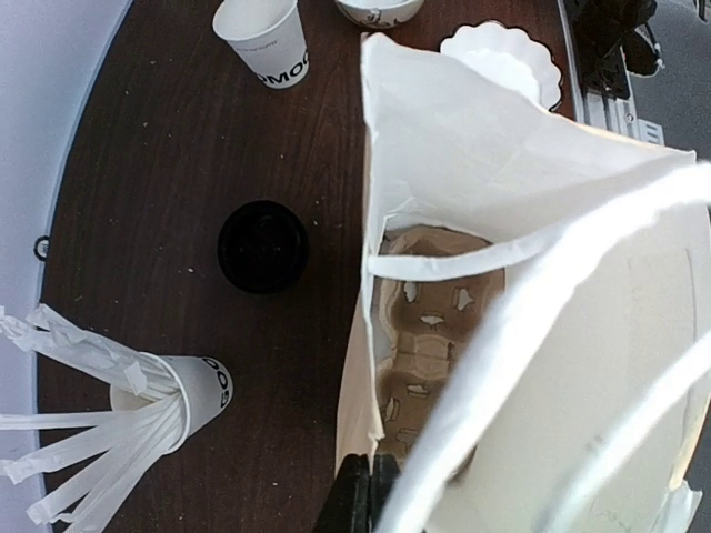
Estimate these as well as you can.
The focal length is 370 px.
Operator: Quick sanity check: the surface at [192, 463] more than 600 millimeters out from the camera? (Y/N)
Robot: N
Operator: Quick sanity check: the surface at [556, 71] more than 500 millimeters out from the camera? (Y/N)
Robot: N
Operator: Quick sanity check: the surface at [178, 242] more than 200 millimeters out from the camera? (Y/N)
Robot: Y
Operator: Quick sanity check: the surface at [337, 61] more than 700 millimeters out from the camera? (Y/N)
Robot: N
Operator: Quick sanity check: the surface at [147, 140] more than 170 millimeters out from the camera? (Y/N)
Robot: Y
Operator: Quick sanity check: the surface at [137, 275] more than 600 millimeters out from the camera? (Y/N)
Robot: N
